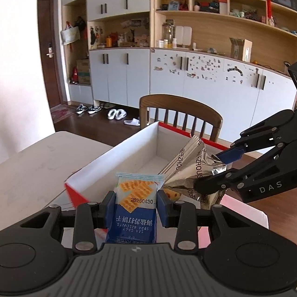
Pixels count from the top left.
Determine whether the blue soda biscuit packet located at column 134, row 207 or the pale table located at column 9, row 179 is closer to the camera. Going with the blue soda biscuit packet.
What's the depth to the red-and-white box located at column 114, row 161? The depth is 0.34 m.
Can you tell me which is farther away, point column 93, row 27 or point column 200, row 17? Point column 93, row 27, I'd say.
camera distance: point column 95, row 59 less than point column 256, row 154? no
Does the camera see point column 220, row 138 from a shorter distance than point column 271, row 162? no
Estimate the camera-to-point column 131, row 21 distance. Point column 131, row 21 sits about 1.92 m away.
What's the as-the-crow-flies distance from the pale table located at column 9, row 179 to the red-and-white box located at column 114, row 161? ~0.33 m
